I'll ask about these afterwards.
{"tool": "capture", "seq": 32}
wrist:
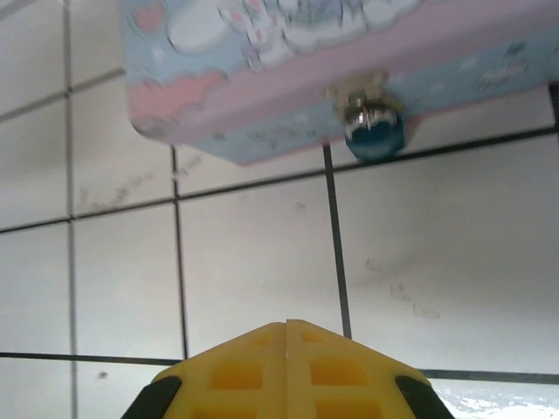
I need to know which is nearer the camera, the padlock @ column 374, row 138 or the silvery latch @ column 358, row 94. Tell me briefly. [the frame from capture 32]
Going with the silvery latch.
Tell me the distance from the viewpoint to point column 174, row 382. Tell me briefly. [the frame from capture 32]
Around 2.5 inches.
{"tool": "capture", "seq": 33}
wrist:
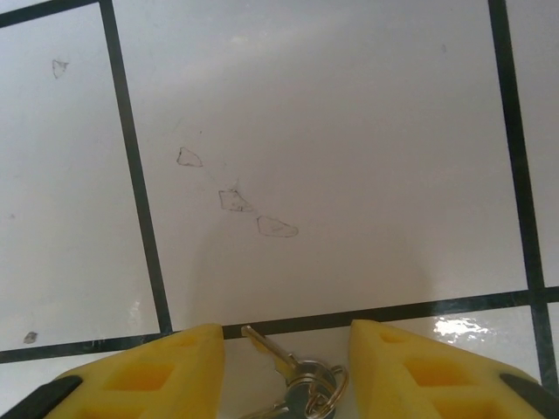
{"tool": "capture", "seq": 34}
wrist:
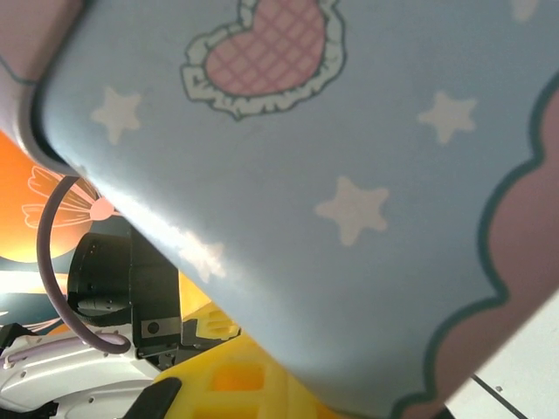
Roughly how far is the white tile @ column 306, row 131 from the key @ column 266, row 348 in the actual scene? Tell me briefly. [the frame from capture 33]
Straight line: 2.4 inches.
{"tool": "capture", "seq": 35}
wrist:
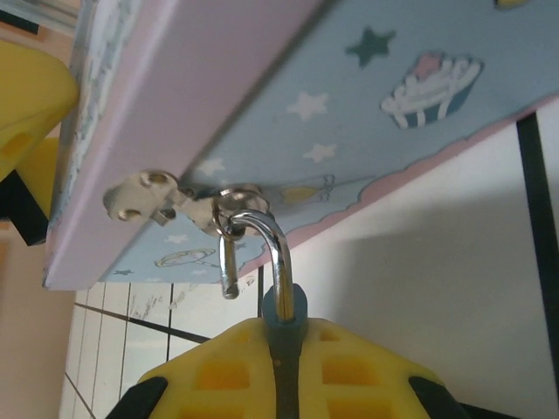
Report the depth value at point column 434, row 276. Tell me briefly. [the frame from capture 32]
It's about 6.2 inches away.
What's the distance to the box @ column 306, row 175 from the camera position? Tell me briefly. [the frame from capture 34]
Looks like 1.8 inches.
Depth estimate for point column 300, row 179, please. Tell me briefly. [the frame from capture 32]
7.3 inches from the camera.
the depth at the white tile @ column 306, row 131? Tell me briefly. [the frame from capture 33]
Close to 3.6 inches.
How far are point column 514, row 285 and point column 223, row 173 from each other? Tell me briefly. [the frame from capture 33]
That's roughly 3.2 inches.
